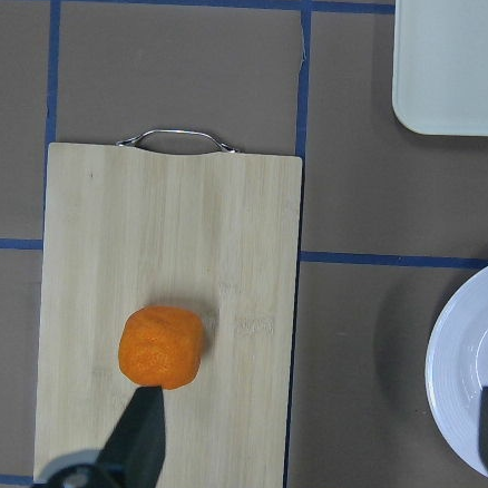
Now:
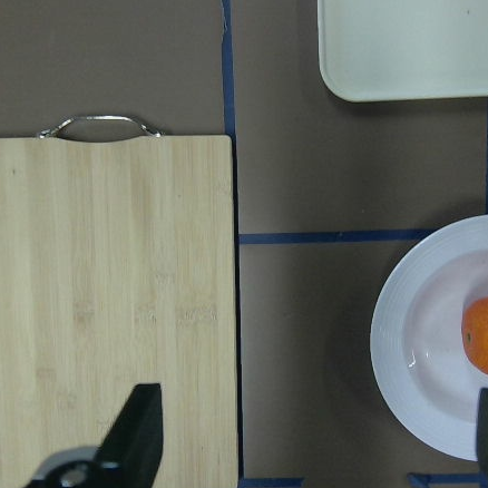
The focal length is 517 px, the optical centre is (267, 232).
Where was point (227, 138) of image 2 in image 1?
[299, 159]
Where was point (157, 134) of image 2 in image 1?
[232, 151]
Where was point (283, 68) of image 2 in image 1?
[356, 97]
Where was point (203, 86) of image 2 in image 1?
[278, 108]
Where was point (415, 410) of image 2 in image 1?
[463, 436]
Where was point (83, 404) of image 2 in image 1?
hidden
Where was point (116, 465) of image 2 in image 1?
on the gripper
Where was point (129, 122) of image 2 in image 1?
[206, 137]
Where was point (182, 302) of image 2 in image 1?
[242, 313]
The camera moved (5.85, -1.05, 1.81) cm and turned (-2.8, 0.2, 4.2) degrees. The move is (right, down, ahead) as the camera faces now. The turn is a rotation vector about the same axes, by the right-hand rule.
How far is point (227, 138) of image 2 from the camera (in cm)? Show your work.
Match in image 1: (299, 159)
Lens distortion: small
With the camera's turn undone = (299, 159) rotated by (2.8, -0.2, -4.2) degrees = (291, 131)
Disparity in x = 291 − 227 = 64 px
Pixels from centre = 291 − 267 = 24 px
Depth = (focal length × move right − pixels from centre × move ahead) ÷ disparity = (517 × 5.85 − 24 × 1.81) ÷ 64 = (3024.45 − 43.44) ÷ 64 = 2981.01 ÷ 64 = 46.6 cm
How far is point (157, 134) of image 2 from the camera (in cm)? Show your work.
Match in image 1: (232, 151)
Lens distortion: small
With the camera's turn undone = (232, 151) rotated by (2.8, -0.2, -4.2) degrees = (223, 128)
Disparity in x = 223 − 157 = 66 px
Pixels from centre = 223 − 267 = -44 px
Depth = (focal length × move right − pixels from centre × move ahead) ÷ disparity = (517 × 5.85 − (-44) × 1.81) ÷ 66 = (3024.45 − (-79.64)) ÷ 66 = 3104.09 ÷ 66 = 47.0 cm
